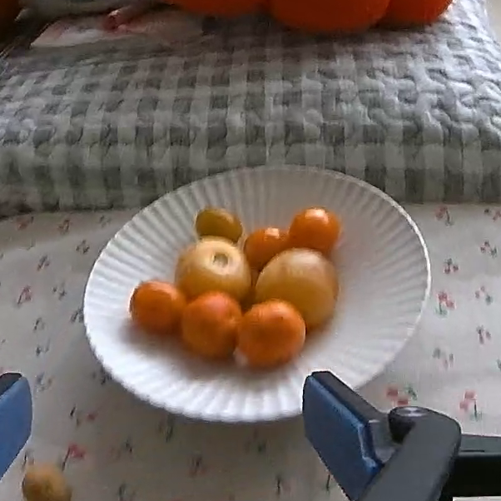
Query: Spin the picture half a turn in its own plane. Which side of the orange tomato at (210, 322) is the brown fruit at (303, 277) on then, left or right?
Result: left
Query: After swapping the orange tomato at (210, 322) with the brown fruit at (303, 277), is the brown fruit at (303, 277) on the left or right side of the orange tomato at (210, 322), as seen by the camera?
Result: left
